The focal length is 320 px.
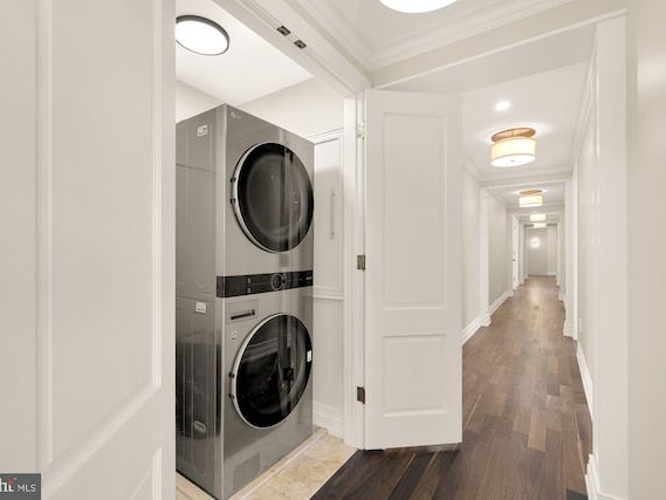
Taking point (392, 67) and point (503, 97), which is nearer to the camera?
point (392, 67)

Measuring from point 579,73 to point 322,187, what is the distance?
6.59 ft

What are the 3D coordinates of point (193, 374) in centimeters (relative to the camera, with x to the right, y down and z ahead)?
(-74, 66, 170)

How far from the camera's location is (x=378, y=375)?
198 centimetres

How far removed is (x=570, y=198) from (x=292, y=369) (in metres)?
4.91

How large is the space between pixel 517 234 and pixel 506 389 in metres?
9.41

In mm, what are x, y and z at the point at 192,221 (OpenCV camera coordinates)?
(-758, -152, 1734)

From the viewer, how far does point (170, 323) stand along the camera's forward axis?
0.82 metres

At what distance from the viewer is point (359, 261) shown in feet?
6.58

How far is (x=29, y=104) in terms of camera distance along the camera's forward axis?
442 mm

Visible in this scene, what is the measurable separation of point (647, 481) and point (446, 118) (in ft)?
6.27

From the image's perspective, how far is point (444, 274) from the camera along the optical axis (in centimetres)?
201

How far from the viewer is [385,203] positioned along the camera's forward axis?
1976 millimetres

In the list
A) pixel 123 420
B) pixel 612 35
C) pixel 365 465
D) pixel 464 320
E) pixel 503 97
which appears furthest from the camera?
pixel 464 320

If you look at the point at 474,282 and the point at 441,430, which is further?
the point at 474,282

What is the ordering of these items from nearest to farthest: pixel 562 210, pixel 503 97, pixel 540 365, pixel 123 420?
1. pixel 123 420
2. pixel 503 97
3. pixel 540 365
4. pixel 562 210

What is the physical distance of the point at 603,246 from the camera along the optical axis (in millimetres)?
1441

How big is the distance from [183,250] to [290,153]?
853mm

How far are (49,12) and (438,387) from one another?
2232 mm

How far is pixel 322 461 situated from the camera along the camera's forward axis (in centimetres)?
193

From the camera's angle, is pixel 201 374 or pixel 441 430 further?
pixel 441 430

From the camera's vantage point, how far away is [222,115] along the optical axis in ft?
5.22

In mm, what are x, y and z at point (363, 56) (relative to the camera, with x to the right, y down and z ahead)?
(194, -1220, 2018)
